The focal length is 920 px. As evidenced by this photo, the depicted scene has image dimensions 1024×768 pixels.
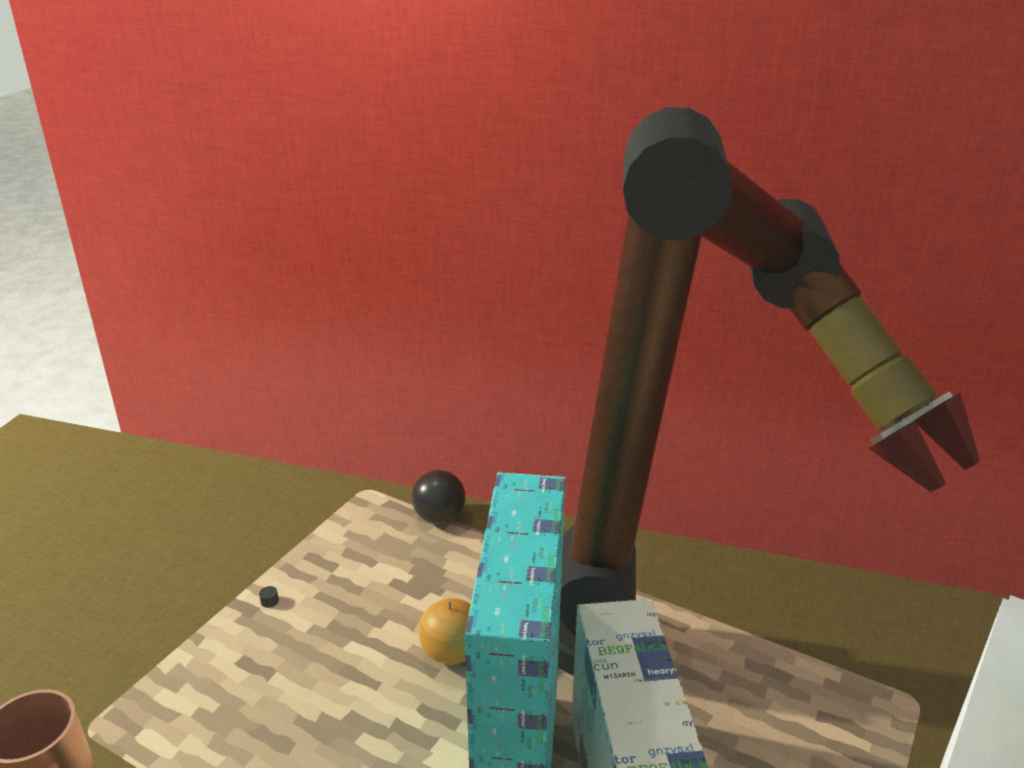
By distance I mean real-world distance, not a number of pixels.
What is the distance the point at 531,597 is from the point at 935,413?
0.430 m

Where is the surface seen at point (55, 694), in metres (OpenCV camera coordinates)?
(-0.390, 0.265, 0.787)

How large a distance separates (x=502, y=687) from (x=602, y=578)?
9.72 inches

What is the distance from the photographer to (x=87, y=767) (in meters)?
0.788

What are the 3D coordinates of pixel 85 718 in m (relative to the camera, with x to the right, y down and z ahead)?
(-0.413, 0.324, 0.892)

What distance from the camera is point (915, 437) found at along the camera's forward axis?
801 millimetres

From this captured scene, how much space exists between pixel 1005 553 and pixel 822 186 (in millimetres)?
572

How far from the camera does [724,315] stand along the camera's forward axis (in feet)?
3.865

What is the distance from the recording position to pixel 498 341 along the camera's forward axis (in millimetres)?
1294

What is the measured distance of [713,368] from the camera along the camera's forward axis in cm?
122.0

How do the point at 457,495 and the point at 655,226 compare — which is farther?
the point at 457,495

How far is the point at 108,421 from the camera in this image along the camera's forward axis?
261.3cm

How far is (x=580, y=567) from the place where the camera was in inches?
34.88

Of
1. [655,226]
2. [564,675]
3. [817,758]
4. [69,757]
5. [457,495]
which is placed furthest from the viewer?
[457,495]

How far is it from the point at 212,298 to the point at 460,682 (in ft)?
2.476

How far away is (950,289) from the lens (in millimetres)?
1081

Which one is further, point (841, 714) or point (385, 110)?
point (385, 110)
